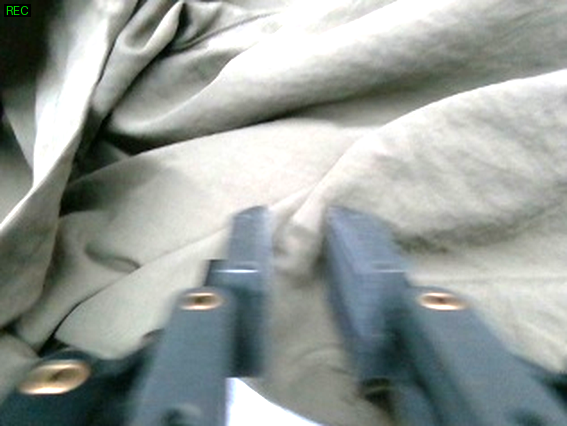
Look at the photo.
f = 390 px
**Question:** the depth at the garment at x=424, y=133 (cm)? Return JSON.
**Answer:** {"estimate_cm": 10.7}

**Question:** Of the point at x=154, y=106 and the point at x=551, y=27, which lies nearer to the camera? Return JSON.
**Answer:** {"estimate": "point at x=551, y=27"}

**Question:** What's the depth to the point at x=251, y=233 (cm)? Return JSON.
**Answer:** {"estimate_cm": 9.2}

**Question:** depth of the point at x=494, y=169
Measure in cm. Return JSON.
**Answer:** {"estimate_cm": 9.9}

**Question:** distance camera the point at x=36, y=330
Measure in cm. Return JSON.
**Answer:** {"estimate_cm": 11.7}

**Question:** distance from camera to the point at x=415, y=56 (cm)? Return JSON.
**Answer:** {"estimate_cm": 11.3}

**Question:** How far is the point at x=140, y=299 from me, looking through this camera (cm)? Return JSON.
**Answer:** {"estimate_cm": 11.4}

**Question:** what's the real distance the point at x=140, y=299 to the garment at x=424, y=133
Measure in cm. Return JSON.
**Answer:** {"estimate_cm": 9.4}

